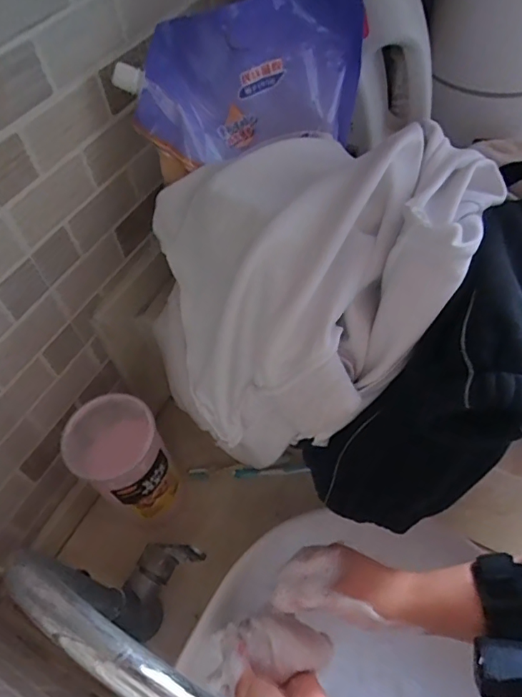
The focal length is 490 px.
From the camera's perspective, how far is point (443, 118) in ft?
2.376

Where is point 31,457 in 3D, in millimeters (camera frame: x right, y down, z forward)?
(-265, 126, 568)

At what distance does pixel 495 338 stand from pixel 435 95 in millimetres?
509

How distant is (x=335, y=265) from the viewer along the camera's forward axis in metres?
0.373

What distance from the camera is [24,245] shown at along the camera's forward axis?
0.452m

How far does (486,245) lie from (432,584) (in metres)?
0.271

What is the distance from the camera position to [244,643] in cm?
41.6

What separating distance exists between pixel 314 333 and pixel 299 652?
272mm

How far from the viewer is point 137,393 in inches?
26.82

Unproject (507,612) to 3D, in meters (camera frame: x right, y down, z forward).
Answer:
(0.180, 0.192, 0.358)

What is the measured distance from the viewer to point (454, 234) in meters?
0.346

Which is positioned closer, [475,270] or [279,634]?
[475,270]

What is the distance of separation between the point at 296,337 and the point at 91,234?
280mm

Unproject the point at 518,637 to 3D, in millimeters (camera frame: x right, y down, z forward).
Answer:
(184, 205, 349)

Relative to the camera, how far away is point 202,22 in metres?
0.453

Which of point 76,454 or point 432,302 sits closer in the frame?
point 432,302

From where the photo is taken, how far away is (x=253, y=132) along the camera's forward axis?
50.8 centimetres

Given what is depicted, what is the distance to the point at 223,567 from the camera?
656 mm

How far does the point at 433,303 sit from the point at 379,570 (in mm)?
226

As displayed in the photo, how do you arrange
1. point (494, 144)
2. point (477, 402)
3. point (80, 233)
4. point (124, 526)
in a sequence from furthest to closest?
point (124, 526)
point (494, 144)
point (80, 233)
point (477, 402)

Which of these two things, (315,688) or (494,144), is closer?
(315,688)

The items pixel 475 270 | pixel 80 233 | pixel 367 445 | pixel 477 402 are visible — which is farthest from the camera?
pixel 80 233

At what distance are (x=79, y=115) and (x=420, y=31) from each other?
1.292 feet
